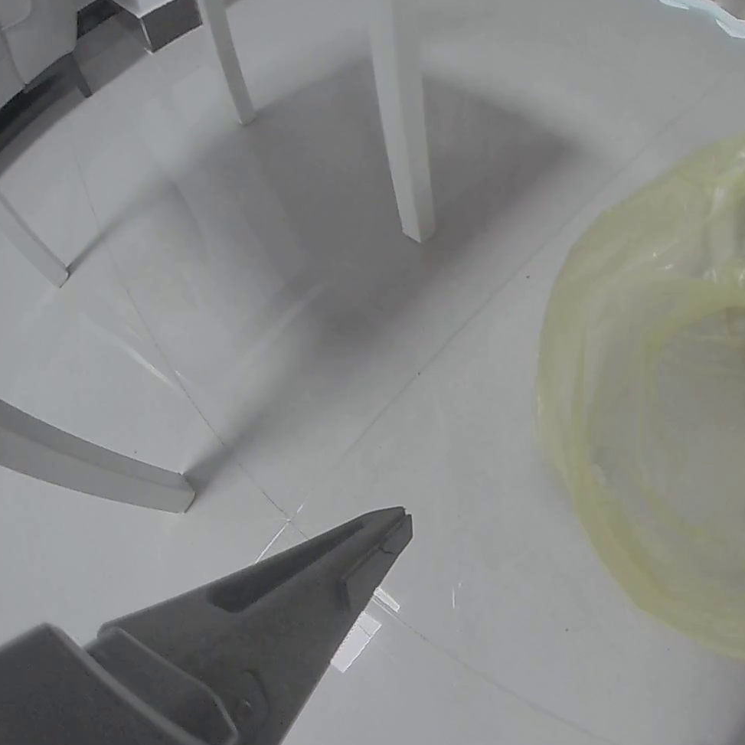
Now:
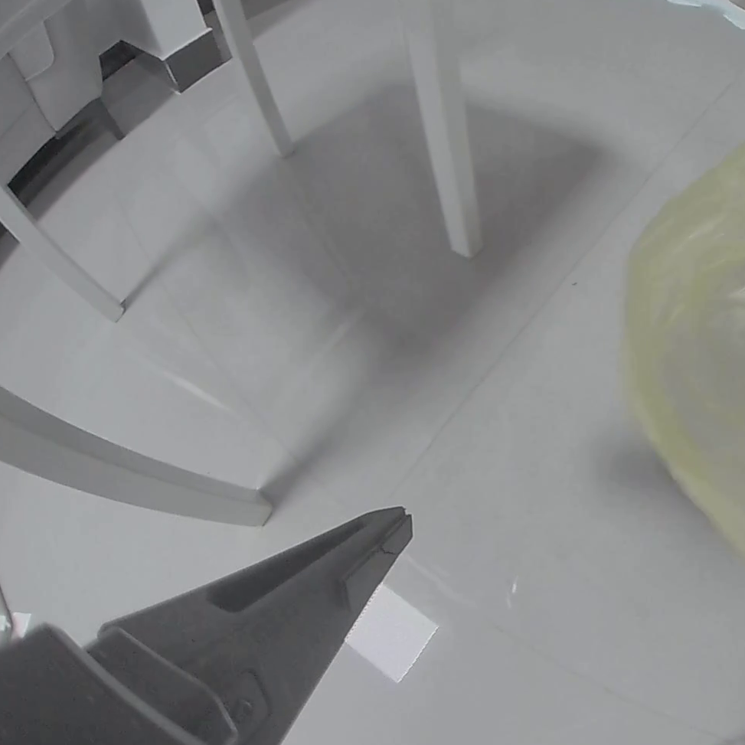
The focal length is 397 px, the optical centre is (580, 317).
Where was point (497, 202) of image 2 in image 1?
[456, 187]
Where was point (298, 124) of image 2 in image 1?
[263, 92]
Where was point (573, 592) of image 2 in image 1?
[503, 602]
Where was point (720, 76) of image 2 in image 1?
[703, 80]
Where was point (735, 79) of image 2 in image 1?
[718, 83]
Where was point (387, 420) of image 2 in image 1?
[319, 408]
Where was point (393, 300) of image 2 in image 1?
[338, 282]
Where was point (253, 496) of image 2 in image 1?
[176, 481]
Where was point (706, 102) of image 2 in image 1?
[685, 104]
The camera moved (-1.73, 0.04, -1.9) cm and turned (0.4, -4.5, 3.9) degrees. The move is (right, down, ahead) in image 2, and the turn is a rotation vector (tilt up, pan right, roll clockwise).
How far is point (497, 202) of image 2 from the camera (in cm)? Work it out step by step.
Match in image 1: (456, 187)
Lens distortion: too large to triangulate
Depth by eye ~ 46.8 cm
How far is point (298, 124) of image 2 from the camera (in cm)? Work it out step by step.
Match in image 1: (263, 92)
Lens distortion: too large to triangulate
Depth by eye ~ 52.5 cm
